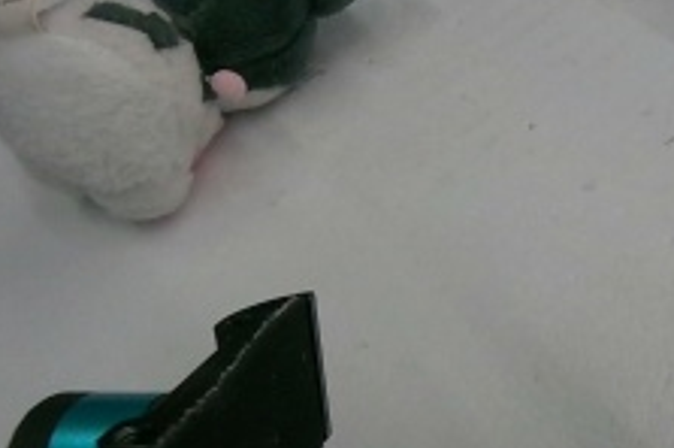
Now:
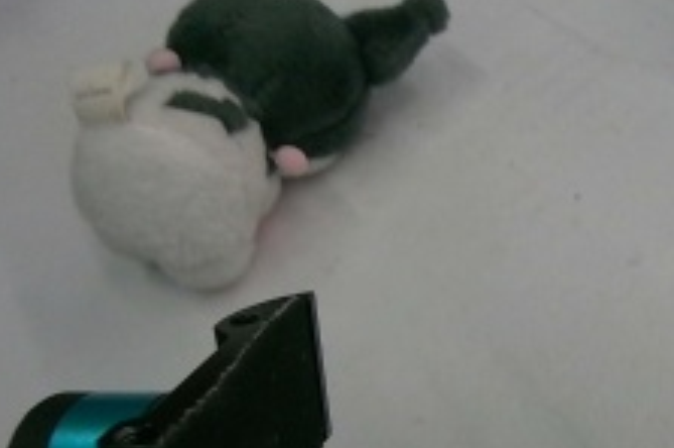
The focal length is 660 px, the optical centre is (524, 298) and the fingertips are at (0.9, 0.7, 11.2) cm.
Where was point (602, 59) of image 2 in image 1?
out of view
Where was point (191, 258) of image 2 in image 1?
[120, 182]
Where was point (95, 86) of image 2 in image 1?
out of view
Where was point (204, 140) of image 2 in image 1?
[128, 53]
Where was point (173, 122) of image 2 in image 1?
[94, 34]
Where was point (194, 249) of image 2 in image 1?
[123, 172]
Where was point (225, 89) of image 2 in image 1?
[153, 5]
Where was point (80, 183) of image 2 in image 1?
out of view
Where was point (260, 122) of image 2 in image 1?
[193, 42]
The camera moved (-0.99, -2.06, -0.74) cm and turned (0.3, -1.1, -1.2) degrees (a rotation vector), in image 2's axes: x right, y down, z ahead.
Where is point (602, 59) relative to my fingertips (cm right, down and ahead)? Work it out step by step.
In image 1: out of view, so can't triangulate
Depth by eye ≈ 26.1 cm
Right of the camera = (x - centre x) · depth / focal length = (602 - 524) · 26.1 / 660 = 3.1 cm
Down from the camera = (y - centre y) · depth / focal length = (59 - 298) · 26.1 / 660 = -9.5 cm
Offset = (right, down, depth) - fingertips = (3.1, -9.5, 26.1) - (0.9, 0.7, 11.2) = (2.2, -10.2, 14.9) cm
Between the fingers? no
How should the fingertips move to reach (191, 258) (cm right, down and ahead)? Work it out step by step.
In image 1: (120, 182)
Lens distortion: small
Without the rotation = (120, 182) rotated by (-0.3, 1.1, 1.2) degrees = (140, 179)
Parallax in y = 179 - 258 = -79 px
Pixels from centre = 179 - 298 = -119 px
Depth = (focal length · move down - pixels from centre · move ahead) / parallax = (660 · (-2.06) - (-119) · (-0.74)) / (-79) = (-1359.6 - 88.06) / (-79) = -1447.66 / (-79) = 18.3 cm
Right of the camera = (x - centre x) · depth / focal length = (191 - 524) · 18.3 / 660 = -9.2 cm
Down from the camera = (y - centre y) · depth / focal length = (258 - 298) · 18.3 / 660 = -1.1 cm
Offset = (right, down, depth) - fingertips = (-9.2, -1.1, 18.3) - (0.9, 0.7, 11.2) = (-10.1, -1.8, 7.1) cm
Between the fingers? no
